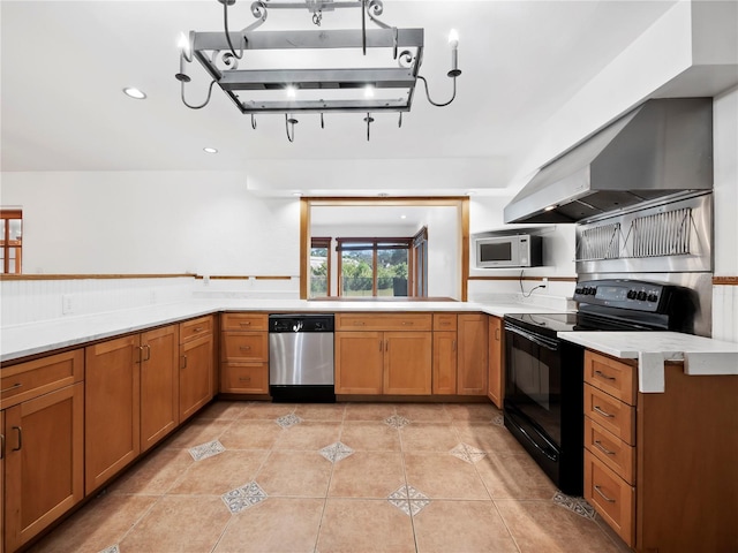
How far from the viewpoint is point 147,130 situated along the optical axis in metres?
2.68

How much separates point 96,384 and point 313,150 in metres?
2.45

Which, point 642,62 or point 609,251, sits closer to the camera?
point 642,62

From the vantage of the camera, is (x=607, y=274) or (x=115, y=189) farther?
(x=115, y=189)

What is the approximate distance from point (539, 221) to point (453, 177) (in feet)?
3.46

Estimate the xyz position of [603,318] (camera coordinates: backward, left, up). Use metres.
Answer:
(-2.11, -1.53, -0.28)

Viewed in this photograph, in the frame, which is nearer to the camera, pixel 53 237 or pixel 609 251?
pixel 609 251

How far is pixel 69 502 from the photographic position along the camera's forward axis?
4.82 feet

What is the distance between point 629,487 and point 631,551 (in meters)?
0.35

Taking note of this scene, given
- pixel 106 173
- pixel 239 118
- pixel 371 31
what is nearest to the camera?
pixel 371 31

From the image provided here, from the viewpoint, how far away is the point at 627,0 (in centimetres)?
140

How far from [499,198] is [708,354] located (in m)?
2.50

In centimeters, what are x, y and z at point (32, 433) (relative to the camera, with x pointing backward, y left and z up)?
(-132, 137, -64)

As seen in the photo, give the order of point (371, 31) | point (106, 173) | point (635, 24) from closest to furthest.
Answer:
point (371, 31), point (635, 24), point (106, 173)

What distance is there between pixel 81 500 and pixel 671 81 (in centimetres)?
336

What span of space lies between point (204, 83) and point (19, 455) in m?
2.09

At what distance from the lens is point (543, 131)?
2551 millimetres

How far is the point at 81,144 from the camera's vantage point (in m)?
2.96

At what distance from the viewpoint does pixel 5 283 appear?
179cm

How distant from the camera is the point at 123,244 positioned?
12.1 feet

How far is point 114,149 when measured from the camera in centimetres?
305

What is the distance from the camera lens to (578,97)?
2082 mm

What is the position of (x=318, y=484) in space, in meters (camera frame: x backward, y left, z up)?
(-1.81, 0.28, -1.17)
